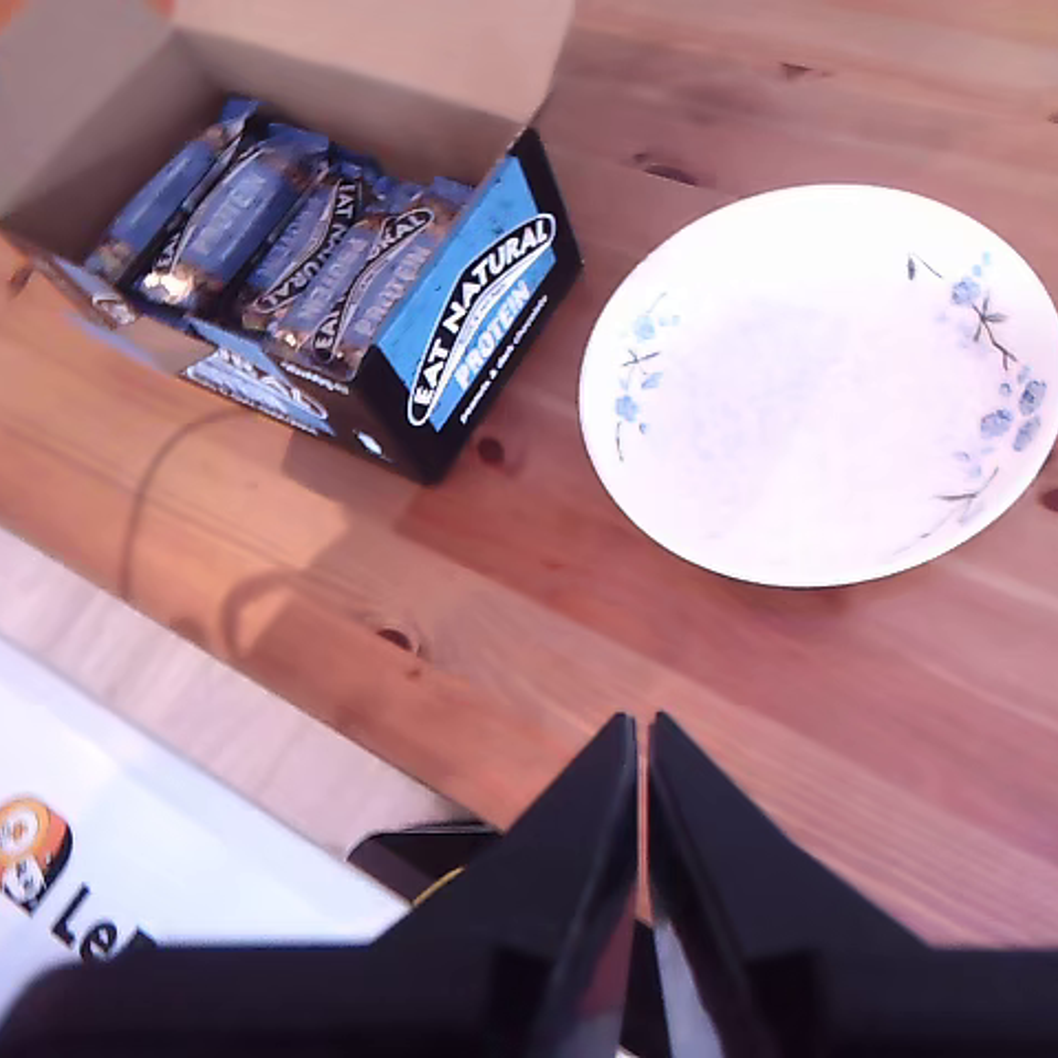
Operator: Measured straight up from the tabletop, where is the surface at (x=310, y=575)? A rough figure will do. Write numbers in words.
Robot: Zero millimetres.
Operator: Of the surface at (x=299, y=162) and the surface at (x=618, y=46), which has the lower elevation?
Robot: The surface at (x=618, y=46).
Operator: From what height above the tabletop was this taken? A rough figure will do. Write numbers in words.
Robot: Three hundred seventy-six millimetres.
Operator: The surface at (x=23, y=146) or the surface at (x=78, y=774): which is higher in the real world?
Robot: The surface at (x=23, y=146).
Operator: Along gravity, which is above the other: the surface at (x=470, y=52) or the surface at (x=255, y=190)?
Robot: The surface at (x=470, y=52).
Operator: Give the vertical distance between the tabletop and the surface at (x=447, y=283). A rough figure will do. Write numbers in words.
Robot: Eighty millimetres.
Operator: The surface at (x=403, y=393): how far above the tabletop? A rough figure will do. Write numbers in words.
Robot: Sixty-three millimetres.
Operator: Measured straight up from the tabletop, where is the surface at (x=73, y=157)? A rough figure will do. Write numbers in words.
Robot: Eighty millimetres.
